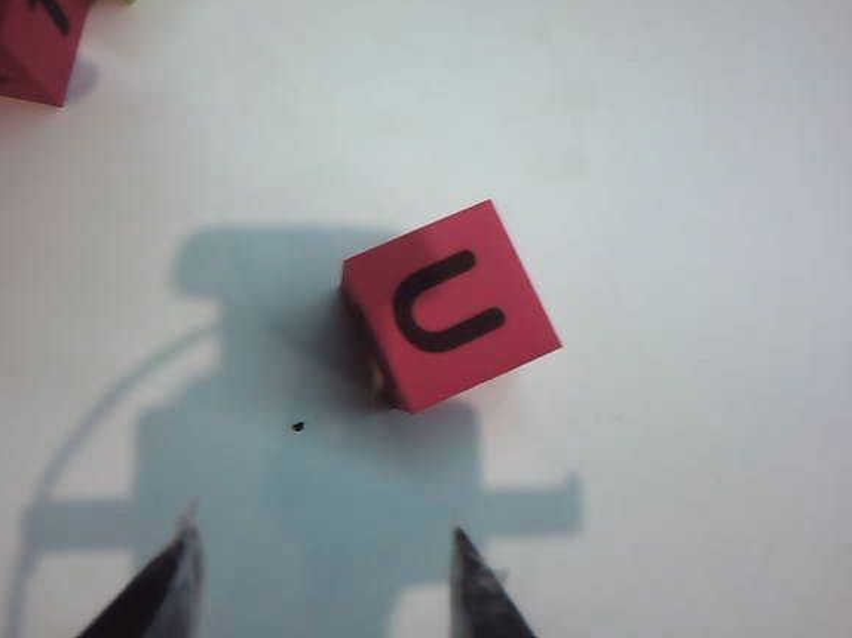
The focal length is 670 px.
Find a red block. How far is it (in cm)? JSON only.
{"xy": [447, 304], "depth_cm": 20.1}
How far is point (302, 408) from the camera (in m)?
0.24
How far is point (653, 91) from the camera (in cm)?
27.3
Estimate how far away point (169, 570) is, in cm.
8.4
